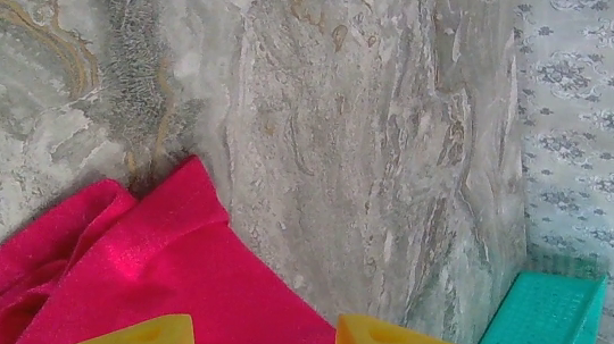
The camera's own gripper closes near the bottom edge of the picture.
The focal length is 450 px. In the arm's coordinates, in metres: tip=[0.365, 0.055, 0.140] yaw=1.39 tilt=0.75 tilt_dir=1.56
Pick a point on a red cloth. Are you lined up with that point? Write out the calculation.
Red cloth: pixel (109, 261)
Spot straight below the gripper: (56, 183)
Offset right in the image ~ 0.011 m
Offset up in the image ~ -0.033 m
Image right, in the arm's axes = (cos(yaw), sin(yaw)) = (cos(1.39), sin(1.39)) = (0.180, 0.984)
Image up, in the arm's axes = (-sin(yaw), cos(yaw)) = (-0.984, 0.180)
Move = offset right * image right + offset up * image up = 0.011 * (0.180, 0.984) + (-0.033) * (-0.984, 0.180) = (0.034, 0.005) m
Target = tip + move = (0.365, 0.055) + (0.034, 0.005) = (0.399, 0.060) m
Distance to move = sqrt(0.034**2 + 0.005**2) = 0.034 m
Lined up (within 0.02 m)? 0.034 >= 0.02, so no
